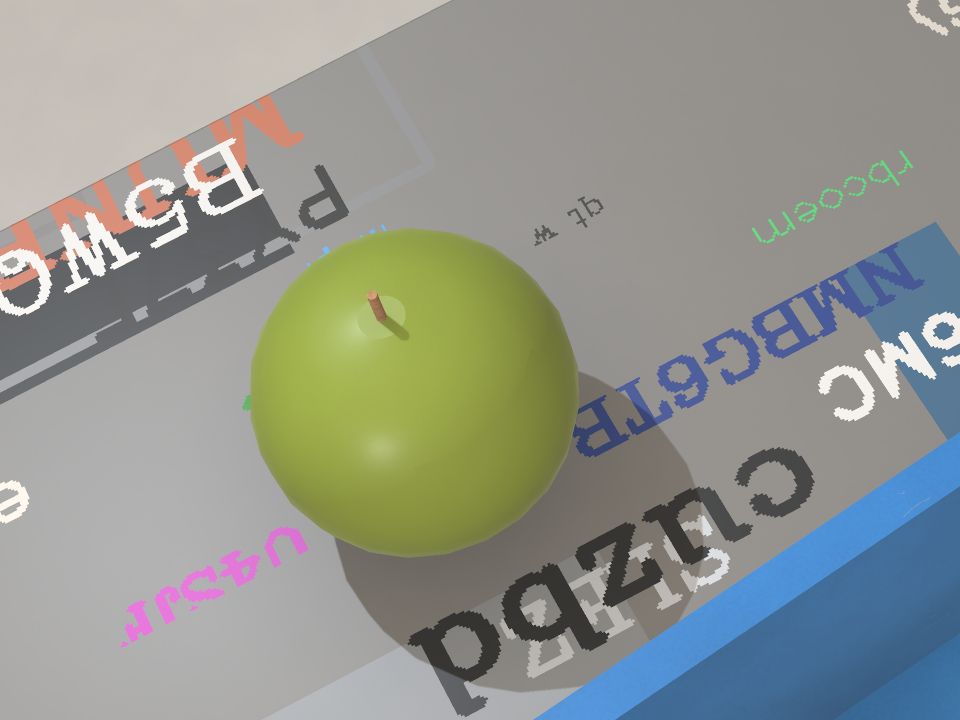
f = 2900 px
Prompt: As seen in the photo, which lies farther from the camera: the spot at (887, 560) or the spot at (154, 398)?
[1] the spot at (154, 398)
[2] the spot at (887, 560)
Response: [1] the spot at (154, 398)

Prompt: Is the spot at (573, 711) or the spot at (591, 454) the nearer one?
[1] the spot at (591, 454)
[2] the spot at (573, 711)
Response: [2] the spot at (573, 711)

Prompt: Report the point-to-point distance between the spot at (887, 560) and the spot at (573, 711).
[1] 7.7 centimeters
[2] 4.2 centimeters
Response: [1] 7.7 centimeters

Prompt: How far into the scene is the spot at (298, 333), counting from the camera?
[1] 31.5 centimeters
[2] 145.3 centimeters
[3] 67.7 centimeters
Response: [3] 67.7 centimeters

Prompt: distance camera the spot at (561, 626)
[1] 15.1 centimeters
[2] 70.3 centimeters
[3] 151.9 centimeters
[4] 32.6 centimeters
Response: [2] 70.3 centimeters

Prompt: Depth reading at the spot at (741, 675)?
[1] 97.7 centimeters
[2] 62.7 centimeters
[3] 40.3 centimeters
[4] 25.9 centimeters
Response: [2] 62.7 centimeters

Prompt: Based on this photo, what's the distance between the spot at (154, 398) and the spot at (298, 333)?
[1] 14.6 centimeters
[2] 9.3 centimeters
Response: [2] 9.3 centimeters

